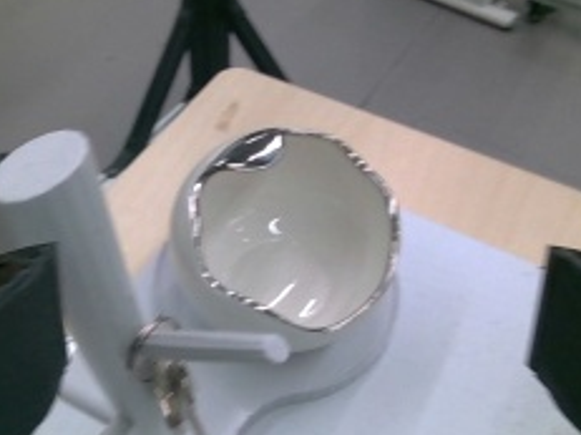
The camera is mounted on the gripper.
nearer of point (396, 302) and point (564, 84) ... point (396, 302)
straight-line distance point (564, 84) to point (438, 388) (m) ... 1.543
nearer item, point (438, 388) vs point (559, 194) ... point (438, 388)
